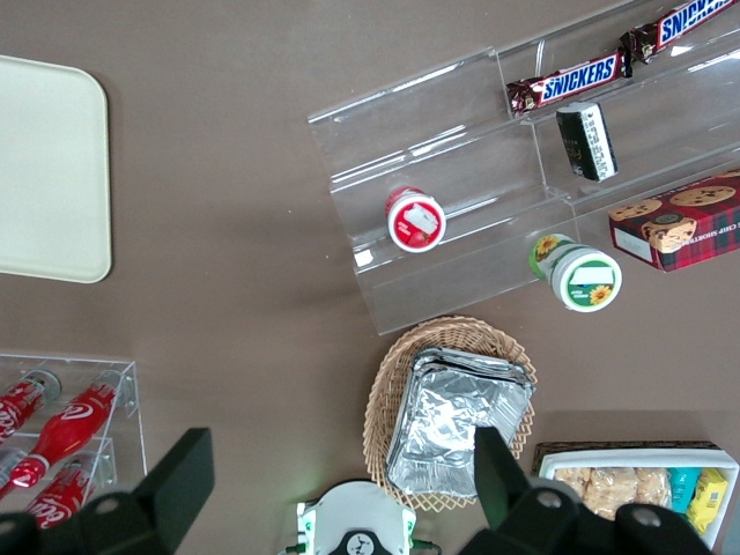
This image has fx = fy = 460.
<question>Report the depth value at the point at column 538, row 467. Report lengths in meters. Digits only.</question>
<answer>0.70</answer>
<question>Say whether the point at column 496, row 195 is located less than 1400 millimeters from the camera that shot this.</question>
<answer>yes</answer>
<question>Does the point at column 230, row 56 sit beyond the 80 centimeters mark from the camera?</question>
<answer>no</answer>
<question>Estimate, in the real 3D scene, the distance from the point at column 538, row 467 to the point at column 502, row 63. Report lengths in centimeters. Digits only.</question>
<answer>58</answer>
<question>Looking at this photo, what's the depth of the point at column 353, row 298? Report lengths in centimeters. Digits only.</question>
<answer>63</answer>
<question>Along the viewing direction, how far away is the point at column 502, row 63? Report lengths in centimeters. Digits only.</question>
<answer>54</answer>
